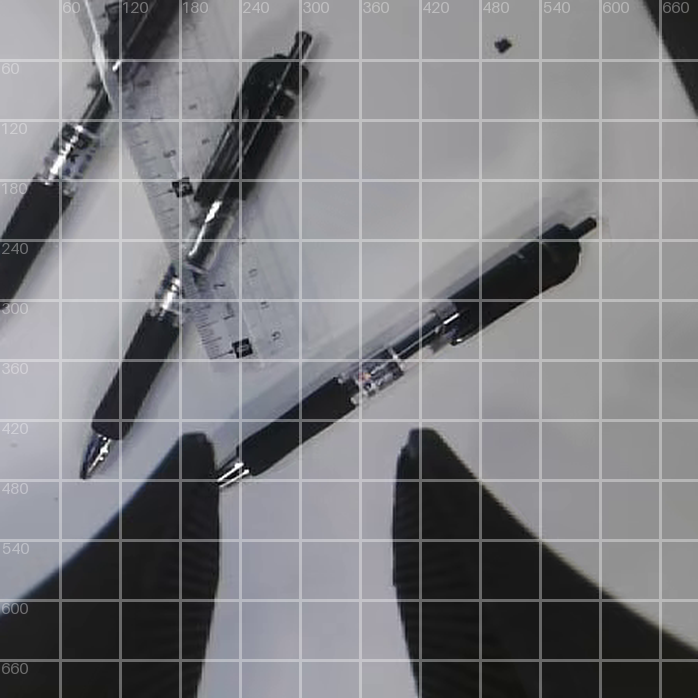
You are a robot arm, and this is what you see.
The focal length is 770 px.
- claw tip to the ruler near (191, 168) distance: 0.122 m.
